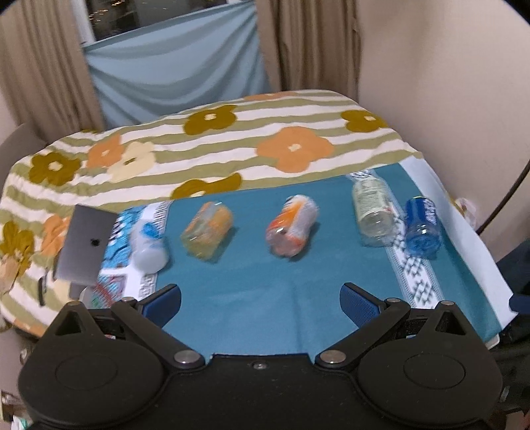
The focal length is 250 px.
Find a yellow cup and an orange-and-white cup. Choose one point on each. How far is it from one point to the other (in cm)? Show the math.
Yellow cup: at (207, 230), depth: about 37.2 cm
Orange-and-white cup: at (291, 225), depth: about 35.3 cm
Difference in the image plane: about 12.6 cm
Depth difference = 37.2 - 35.3 = 1.9 cm
Total distance = sqrt(difference in the image plane^2 + depth difference^2) = sqrt(12.6^2 + 1.9^2) = 12.7 cm
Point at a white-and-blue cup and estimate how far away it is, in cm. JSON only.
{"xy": [149, 245], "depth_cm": 36.3}
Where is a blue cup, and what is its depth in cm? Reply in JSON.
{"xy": [421, 227], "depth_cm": 32.5}
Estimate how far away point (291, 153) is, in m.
0.87
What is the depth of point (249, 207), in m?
0.47
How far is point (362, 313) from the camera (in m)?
0.11
